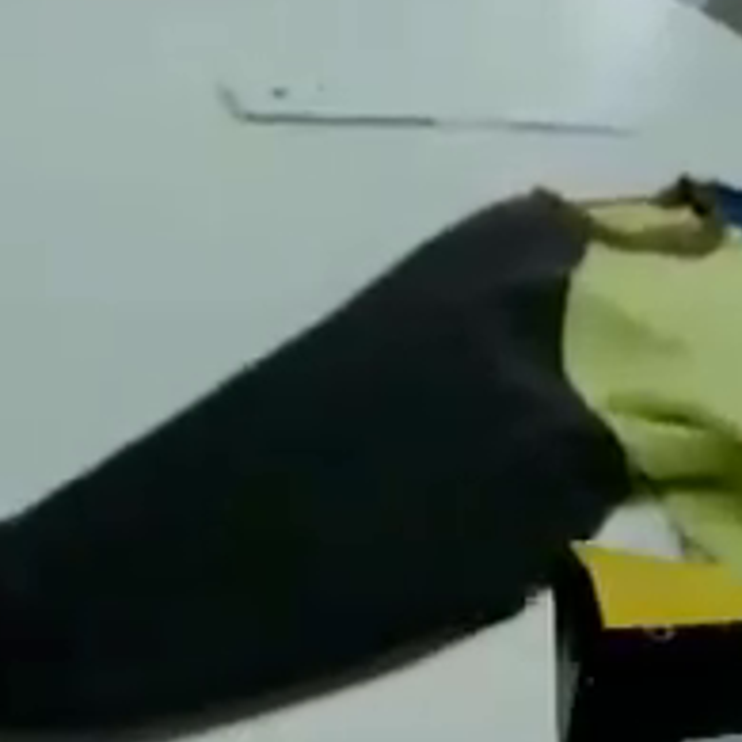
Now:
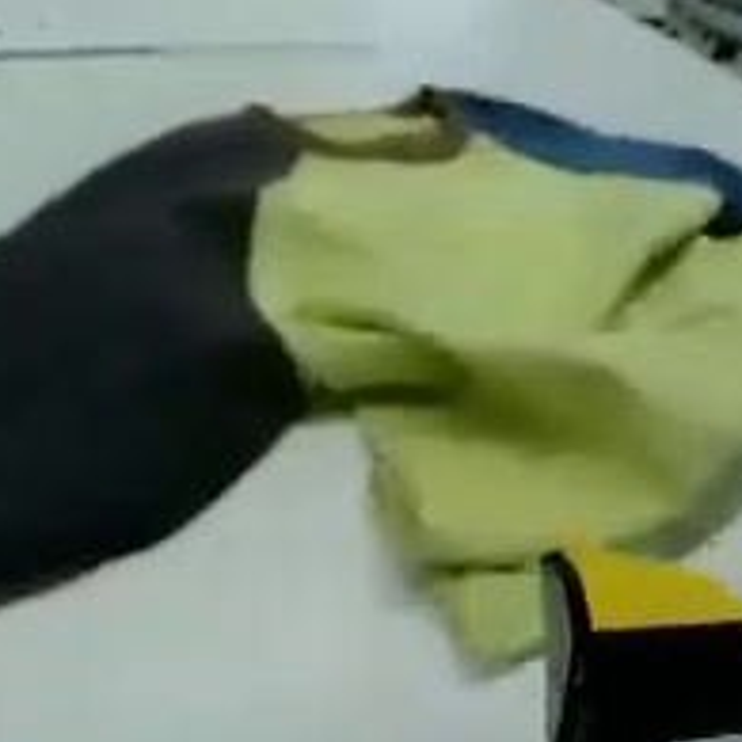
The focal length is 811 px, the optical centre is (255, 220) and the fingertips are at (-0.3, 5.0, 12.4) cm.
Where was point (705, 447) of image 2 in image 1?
out of view
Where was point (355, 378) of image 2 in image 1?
[667, 467]
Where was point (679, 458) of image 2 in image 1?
out of view
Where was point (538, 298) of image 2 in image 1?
out of view
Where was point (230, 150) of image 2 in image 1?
[526, 236]
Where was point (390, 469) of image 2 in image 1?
[696, 553]
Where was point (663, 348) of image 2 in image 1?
out of view
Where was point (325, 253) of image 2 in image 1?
[635, 345]
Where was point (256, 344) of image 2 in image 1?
[587, 433]
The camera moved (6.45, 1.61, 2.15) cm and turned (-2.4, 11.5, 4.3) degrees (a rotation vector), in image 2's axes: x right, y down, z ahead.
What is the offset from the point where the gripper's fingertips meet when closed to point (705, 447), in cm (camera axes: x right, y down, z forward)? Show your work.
Same point in image 1: out of view, so can't triangulate
Depth ≈ 20.8 cm
Right of the camera ≈ 13.4 cm
Down from the camera ≈ 6.8 cm
Offset = (right, down, depth) − fingertips = (13.4, 6.8, 20.8) − (-0.3, 5.0, 12.4) = (13.7, 1.8, 8.4) cm
Between the fingers? no
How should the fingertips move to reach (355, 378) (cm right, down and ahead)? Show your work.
Same point in image 1: (667, 467)
Lens distortion: too large to triangulate
Depth ≈ 24.4 cm
Right of the camera = (x − centre x) × depth ÷ focal length = (355 − 255) × 24.4 ÷ 811 = 3.0 cm
Down from the camera = (y − centre y) × depth ÷ focal length = (378 − 220) × 24.4 ÷ 811 = 4.8 cm
Offset = (right, down, depth) − fingertips = (3.0, 4.8, 24.4) − (-0.3, 5.0, 12.4) = (3.3, -0.2, 12.0) cm
Between the fingers? no
